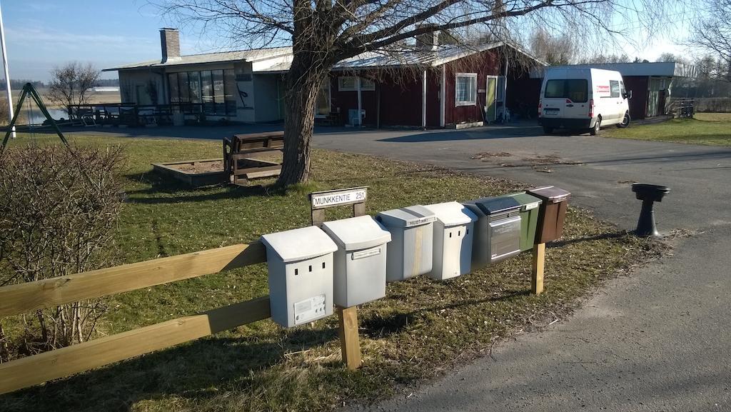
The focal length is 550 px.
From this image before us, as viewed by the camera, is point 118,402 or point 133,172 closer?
point 118,402

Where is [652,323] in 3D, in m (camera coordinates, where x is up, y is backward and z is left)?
(-0.97, -4.54, -2.38)

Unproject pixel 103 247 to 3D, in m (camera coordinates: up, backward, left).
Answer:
(-0.32, -4.18, 1.99)

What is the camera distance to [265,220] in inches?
307

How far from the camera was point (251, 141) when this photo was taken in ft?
35.1

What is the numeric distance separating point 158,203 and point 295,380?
628cm

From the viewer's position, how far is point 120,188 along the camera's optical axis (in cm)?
459

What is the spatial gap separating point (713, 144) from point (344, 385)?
18.3 m

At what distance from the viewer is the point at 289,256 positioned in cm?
323

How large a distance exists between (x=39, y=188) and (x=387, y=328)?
2.75m

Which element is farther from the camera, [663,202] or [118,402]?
[663,202]

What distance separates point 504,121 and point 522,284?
2252cm

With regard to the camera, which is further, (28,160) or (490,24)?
(490,24)

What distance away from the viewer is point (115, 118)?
28578 mm

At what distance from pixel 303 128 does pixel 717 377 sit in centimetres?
714

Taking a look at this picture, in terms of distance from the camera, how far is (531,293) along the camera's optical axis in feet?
17.0

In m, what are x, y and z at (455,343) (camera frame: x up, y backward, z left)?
(-1.06, -4.20, -0.69)

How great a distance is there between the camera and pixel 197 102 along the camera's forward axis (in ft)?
99.3

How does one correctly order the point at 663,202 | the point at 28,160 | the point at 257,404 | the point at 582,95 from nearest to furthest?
the point at 257,404 < the point at 28,160 < the point at 663,202 < the point at 582,95

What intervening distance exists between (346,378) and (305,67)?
6.35 m

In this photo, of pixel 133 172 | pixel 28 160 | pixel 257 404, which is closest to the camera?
pixel 257 404

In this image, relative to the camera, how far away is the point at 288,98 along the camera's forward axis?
30.6ft

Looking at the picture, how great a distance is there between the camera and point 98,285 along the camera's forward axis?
9.66 feet
